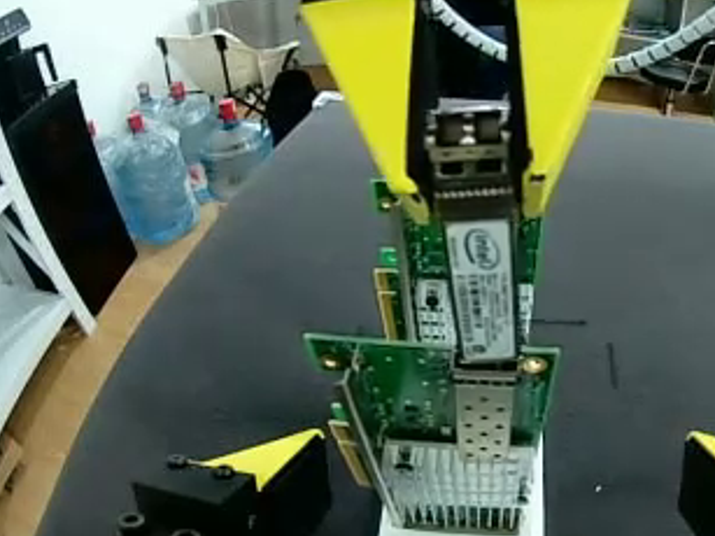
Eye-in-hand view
For the log: distance between the network port seen at (485, 406) and the spot at (655, 355) in millimeters? Tell me briefly.
Close to 213 mm.
Measure how far the spot at (317, 467) and the spot at (534, 518) are from each other. Give it in millimeters. Tell me briefly.
About 158 mm apart.
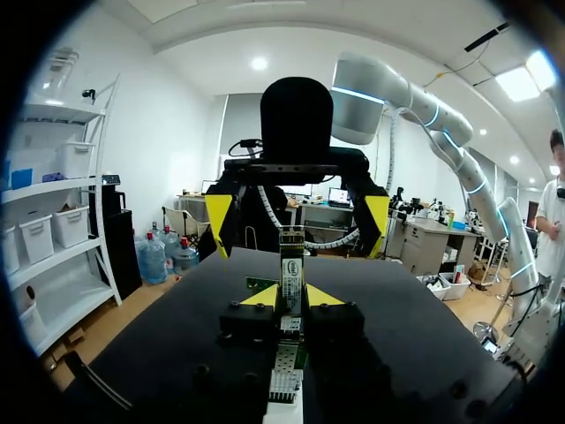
For the log: distance between the metal port cage seen at (282, 374) and the spot at (433, 239) in millimeters? Tell me briefly.
Close to 2069 mm.
Measure how far the spot at (286, 343) and the optical module seen at (291, 264) are from each other. Give it in millimeters. Tell me briefly.
About 56 mm apart.
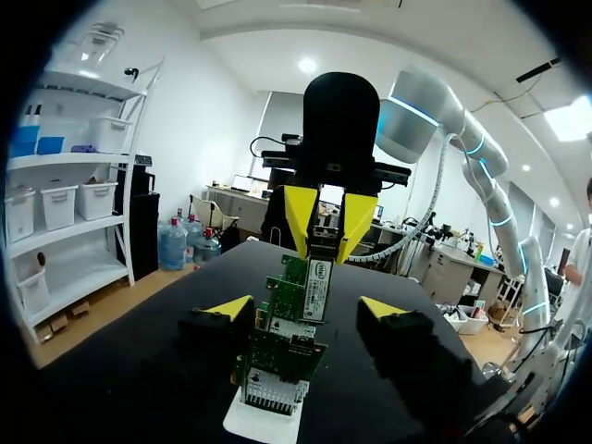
For the log: distance between the spot at (259, 203) and the spot at (308, 82) in millimeters? Tell me briefly.
Close to 2105 mm.
Measure how far the spot at (354, 366) and the spot at (420, 275) are from each other. Give it in millimeters. Tell me briefly.
About 2197 mm apart.
